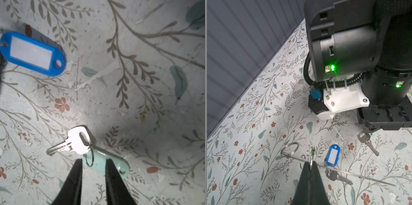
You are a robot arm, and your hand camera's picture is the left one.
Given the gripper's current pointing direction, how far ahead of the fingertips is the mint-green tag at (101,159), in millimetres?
About 15 mm, forward only.
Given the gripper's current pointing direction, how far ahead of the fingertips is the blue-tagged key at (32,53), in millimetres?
About 36 mm, forward only.
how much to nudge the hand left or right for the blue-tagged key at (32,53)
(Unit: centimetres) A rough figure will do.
Should be 5 cm left.
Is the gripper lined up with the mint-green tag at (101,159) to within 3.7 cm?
Yes
